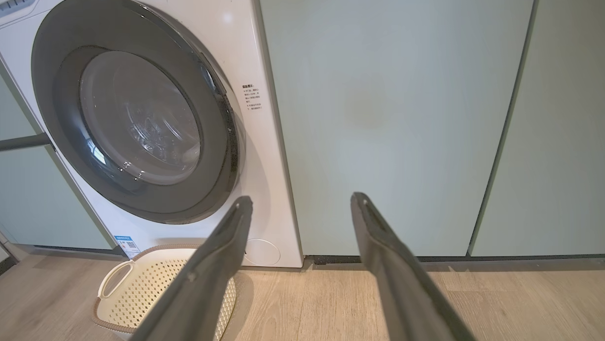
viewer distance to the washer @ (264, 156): 522 mm
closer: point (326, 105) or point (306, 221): point (326, 105)
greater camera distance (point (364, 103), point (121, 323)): point (121, 323)
